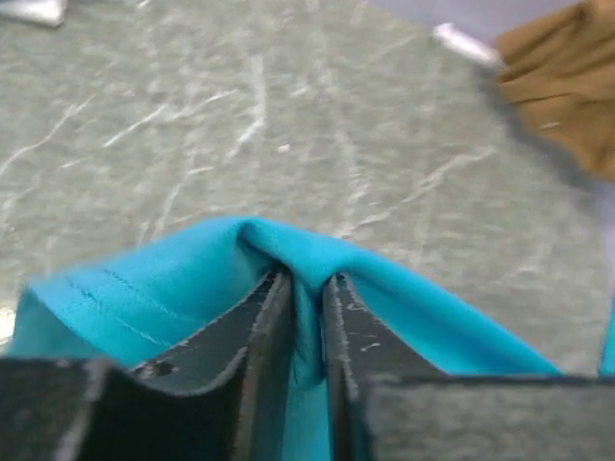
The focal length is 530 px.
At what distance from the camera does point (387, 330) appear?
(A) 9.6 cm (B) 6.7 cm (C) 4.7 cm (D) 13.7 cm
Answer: A
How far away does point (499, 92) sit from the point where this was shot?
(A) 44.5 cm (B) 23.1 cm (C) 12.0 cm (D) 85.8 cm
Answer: D
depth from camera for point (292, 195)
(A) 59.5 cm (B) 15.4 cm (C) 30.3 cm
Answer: A
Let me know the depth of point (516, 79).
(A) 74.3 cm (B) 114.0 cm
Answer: A
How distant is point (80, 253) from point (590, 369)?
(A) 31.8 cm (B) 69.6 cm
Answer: B
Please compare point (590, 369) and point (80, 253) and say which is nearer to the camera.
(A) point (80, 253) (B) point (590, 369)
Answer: A
